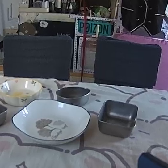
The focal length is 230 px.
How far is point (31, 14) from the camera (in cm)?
227.3
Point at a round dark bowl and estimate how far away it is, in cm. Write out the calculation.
Position in the image: (72, 95)
Opposite edges: (56, 91), (88, 98)
Span in pixels = √((88 − 56)² + (98 − 91)²) = 33 px
True span ≈ 10.5 cm
Distance from the camera = focal length × true span / span in pixels = 230 × 10.5 / 33 = 73.2 cm
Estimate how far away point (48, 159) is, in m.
0.514
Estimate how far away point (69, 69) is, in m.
1.296
